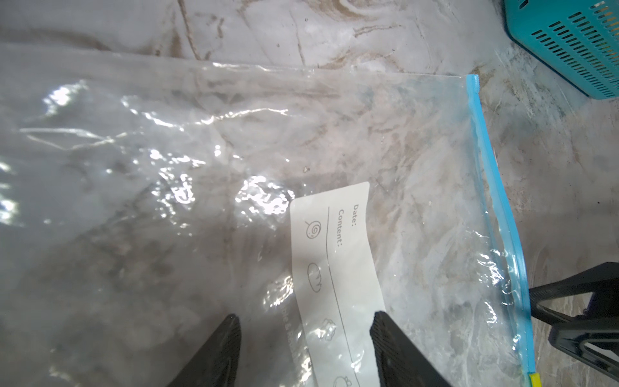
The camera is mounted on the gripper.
Horizontally speaking, would a leftward step take the gripper away from the label?
A. Yes B. No
Answer: A
I need the basket at 549,34 at the label. Do I move it left or right in the picture?
A. right B. left
Answer: B
Along the camera's depth axis, is the label closer or farther than the basket at 549,34?
A. farther B. closer
Answer: B
To head to the label, should the basket at 549,34 move down or up in the image?
A. up B. down
Answer: B
